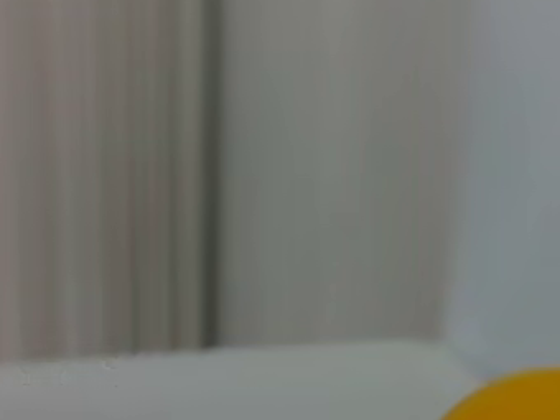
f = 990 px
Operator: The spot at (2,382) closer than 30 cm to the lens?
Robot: No.
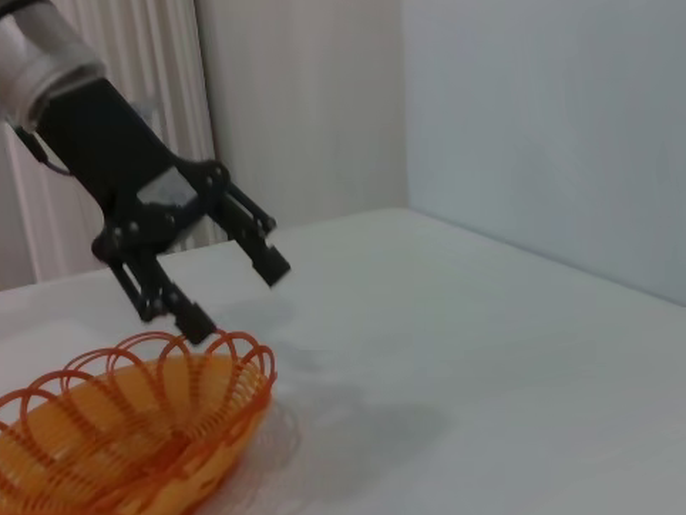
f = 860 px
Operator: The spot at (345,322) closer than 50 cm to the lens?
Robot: No.
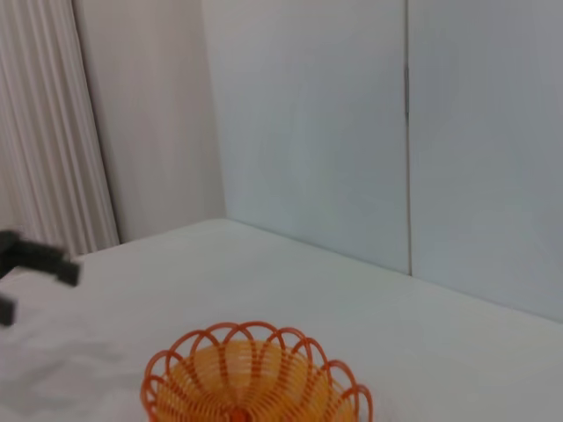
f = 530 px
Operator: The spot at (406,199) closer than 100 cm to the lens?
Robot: Yes.
